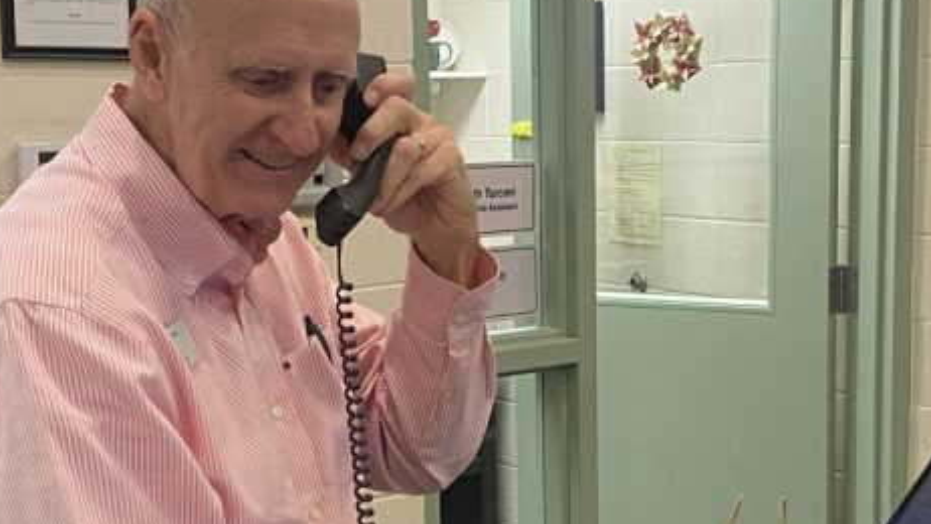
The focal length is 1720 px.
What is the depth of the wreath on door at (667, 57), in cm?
414.8
